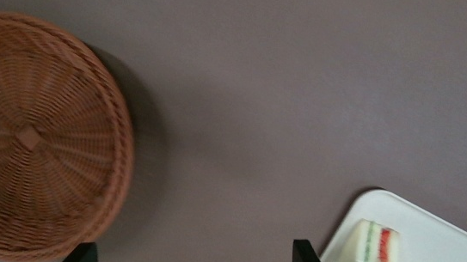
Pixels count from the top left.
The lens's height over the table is 41.1 centimeters.
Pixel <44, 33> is 5.3 centimeters above the table.
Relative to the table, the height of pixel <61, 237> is 4.2 centimeters.
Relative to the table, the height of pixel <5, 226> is 2.7 centimeters.
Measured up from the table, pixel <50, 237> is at 3.7 centimeters.
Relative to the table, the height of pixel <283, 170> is 0.0 centimeters.
